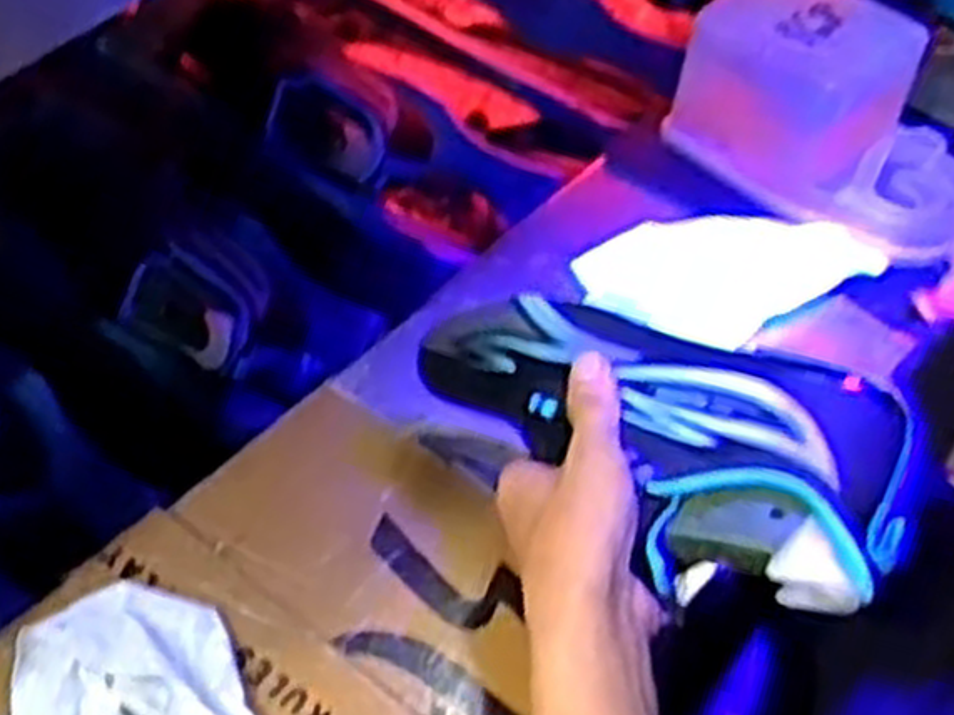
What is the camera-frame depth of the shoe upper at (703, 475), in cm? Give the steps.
Opposite edges: (419, 373), (918, 499)
Actual span parallel to the image plane ≈ 23.5 cm
Apparent span = sqrt((918 - 419)^2 + (499 - 373)^2) = 515 px
Focal length ≈ 1300 px
Depth = focal length * actual span / apparent span = 1300 * 23.5 / 515 = 59.3 cm
